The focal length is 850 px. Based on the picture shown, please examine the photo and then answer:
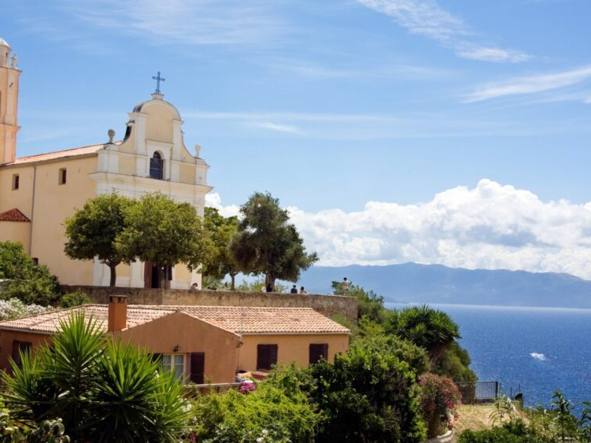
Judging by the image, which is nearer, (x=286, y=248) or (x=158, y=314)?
(x=158, y=314)

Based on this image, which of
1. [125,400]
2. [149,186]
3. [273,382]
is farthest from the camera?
[149,186]

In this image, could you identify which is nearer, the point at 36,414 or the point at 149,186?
the point at 36,414

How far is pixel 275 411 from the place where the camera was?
18.0 meters

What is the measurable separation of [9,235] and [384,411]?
30.9 m

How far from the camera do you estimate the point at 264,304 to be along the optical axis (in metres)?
36.6

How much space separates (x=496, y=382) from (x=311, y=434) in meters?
20.0

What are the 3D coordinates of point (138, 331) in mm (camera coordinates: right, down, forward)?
(-3929, 2766, 21417)

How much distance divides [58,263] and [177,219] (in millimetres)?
10826

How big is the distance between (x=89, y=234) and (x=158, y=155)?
8674 mm

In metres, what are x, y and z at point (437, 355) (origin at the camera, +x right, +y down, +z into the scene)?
(6.14, 5.77, 36.52)

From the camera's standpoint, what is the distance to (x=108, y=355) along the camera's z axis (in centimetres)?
1313

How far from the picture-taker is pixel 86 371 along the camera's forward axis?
510 inches

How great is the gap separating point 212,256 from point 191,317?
16.3 meters

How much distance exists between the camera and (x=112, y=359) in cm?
1289

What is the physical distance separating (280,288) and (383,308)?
20.3 feet

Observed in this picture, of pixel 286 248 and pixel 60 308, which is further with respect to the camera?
pixel 286 248

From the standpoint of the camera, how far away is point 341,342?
98.8ft

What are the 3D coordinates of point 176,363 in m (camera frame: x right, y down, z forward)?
(-3.09, 3.69, 22.20)

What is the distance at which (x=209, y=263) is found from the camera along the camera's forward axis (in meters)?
43.6

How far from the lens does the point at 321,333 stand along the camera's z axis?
29.4 meters

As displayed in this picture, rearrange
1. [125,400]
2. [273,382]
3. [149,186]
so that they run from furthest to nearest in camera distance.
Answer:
1. [149,186]
2. [273,382]
3. [125,400]

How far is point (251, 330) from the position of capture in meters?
27.6
